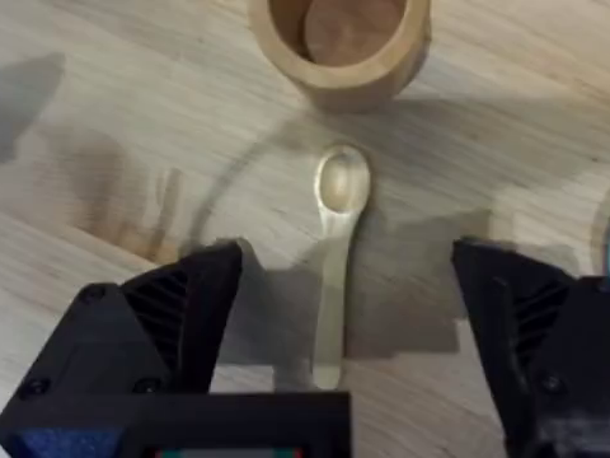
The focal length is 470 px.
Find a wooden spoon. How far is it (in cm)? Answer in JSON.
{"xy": [342, 176], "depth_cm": 20.5}
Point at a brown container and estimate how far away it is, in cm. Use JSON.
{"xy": [345, 45], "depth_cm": 20.1}
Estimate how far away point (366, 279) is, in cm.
21.1
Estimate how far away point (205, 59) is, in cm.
20.7
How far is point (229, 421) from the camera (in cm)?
9.8
